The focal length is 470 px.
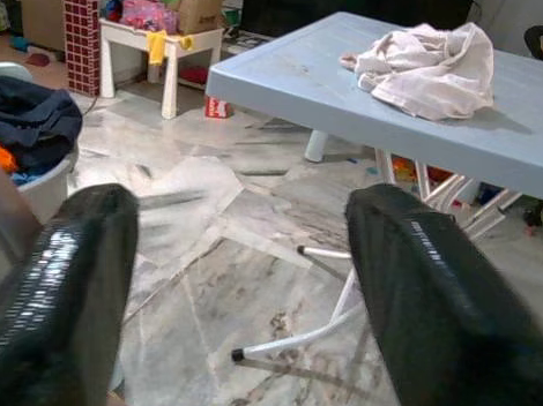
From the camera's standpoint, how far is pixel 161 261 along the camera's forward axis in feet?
4.414

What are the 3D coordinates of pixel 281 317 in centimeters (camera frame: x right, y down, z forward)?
(2.4, 30.3, 124.9)

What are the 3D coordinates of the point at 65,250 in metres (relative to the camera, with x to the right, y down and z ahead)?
(-0.035, 0.008, 0.078)

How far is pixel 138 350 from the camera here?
108.3 cm

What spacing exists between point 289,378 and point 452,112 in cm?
72.0

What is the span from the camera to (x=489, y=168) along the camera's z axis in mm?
604

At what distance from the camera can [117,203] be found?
98 millimetres

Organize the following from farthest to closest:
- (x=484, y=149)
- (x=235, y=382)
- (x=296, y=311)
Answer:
1. (x=296, y=311)
2. (x=235, y=382)
3. (x=484, y=149)

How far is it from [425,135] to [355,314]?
532 millimetres

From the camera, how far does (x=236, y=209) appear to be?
1626mm

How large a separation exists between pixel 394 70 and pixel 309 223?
3.132 feet

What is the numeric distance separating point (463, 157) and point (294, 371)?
0.710m

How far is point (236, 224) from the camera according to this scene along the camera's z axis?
155.6cm

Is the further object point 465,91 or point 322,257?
point 322,257

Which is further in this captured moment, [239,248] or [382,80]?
[239,248]

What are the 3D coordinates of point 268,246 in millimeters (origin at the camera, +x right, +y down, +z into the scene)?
(-12, 136, 1488)

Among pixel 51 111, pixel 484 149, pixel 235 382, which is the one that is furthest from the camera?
pixel 235 382

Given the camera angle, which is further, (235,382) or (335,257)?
(335,257)

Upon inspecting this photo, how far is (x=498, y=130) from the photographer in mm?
671

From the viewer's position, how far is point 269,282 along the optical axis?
135.4 centimetres

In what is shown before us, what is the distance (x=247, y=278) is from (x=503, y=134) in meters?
0.850

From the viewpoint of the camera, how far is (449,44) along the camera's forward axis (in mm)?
683

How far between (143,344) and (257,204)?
703 millimetres
